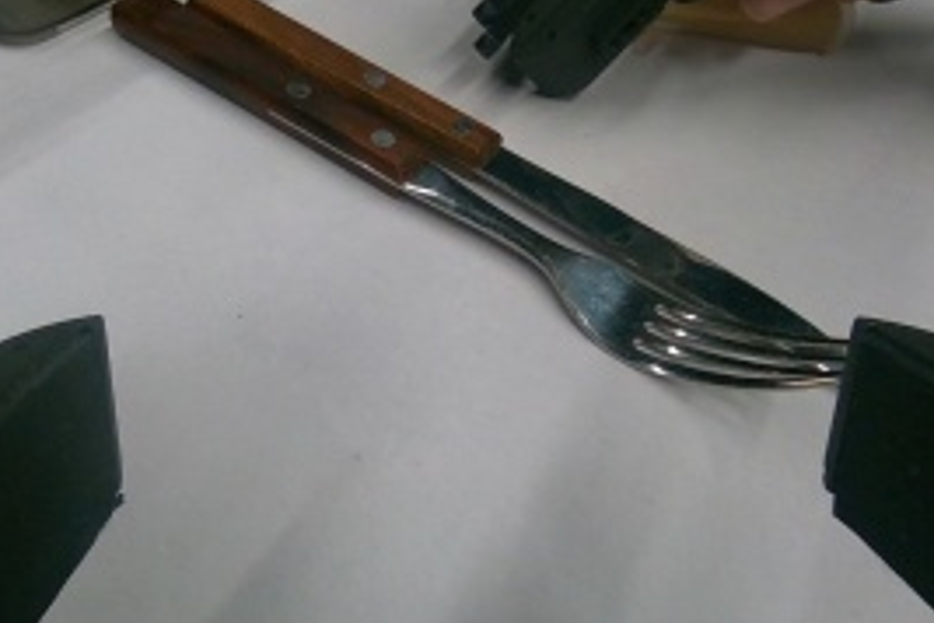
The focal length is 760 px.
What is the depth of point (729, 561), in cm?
14.2
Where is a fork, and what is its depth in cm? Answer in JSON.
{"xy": [655, 334], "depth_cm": 16.9}
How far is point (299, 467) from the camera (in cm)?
14.1
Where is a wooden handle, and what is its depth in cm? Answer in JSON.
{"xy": [456, 134], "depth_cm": 19.3}
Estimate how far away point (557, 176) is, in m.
0.204
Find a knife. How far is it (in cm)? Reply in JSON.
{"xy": [673, 267], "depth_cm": 18.1}
